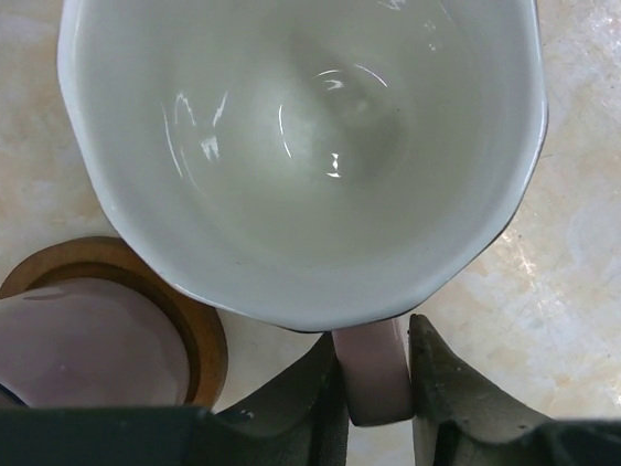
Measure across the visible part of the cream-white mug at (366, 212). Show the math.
Actual size ≈ 7.1 cm
Opposite edges: (105, 212), (514, 212)
Size in pixels = 514 − 105 = 409 px
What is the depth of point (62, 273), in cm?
20.9
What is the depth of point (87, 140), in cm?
8.0
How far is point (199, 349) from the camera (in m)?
0.217
